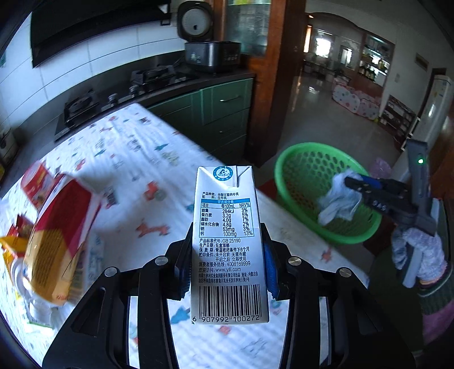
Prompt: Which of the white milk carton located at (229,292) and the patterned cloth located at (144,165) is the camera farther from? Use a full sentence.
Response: Of the white milk carton located at (229,292) and the patterned cloth located at (144,165), the camera is farther from the patterned cloth.

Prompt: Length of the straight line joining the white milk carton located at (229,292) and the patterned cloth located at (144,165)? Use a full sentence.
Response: The real-world distance between the white milk carton located at (229,292) and the patterned cloth located at (144,165) is approximately 29.2 cm.

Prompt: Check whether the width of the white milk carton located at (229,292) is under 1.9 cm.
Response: No.

